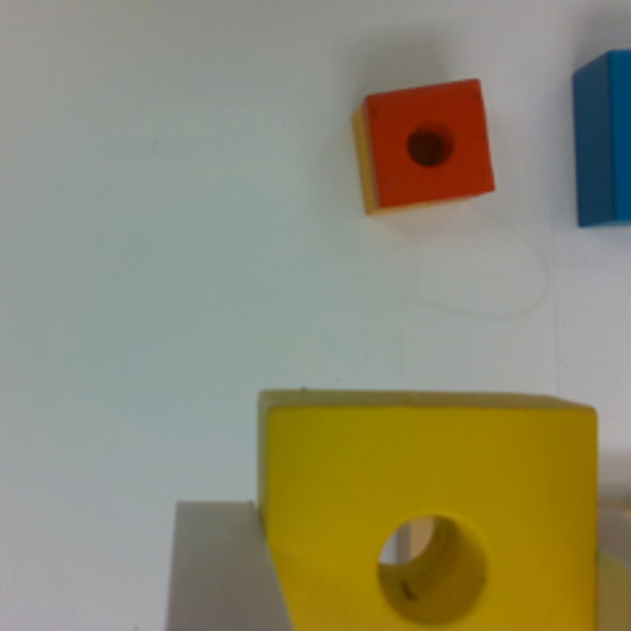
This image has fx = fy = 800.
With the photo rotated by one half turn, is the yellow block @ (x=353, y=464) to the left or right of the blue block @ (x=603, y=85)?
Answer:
right
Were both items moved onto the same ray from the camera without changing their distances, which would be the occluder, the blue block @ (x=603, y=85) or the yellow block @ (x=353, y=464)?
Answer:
the yellow block
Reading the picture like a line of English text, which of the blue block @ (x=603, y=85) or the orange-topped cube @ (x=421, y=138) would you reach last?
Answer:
the blue block
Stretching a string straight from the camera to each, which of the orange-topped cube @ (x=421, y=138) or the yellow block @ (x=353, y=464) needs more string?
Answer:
the orange-topped cube
